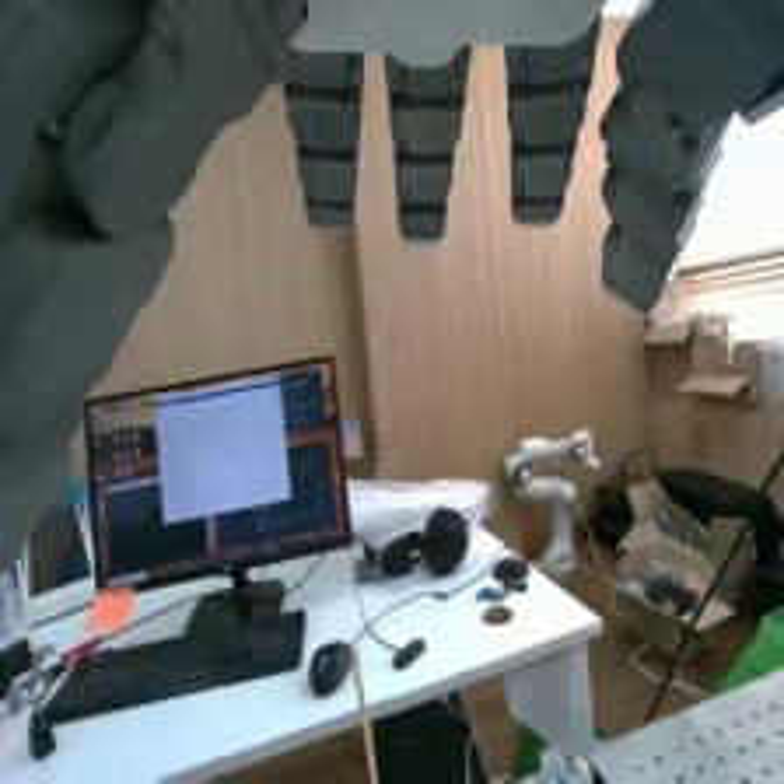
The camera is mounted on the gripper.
For my depth test, please say which of the monitor at <218, 474> and the white desk at <470, 638> is the farther object.
The monitor is further.

Roughly how long would you say the monitor at <218, 474> is?
About 53.0 cm, I think.

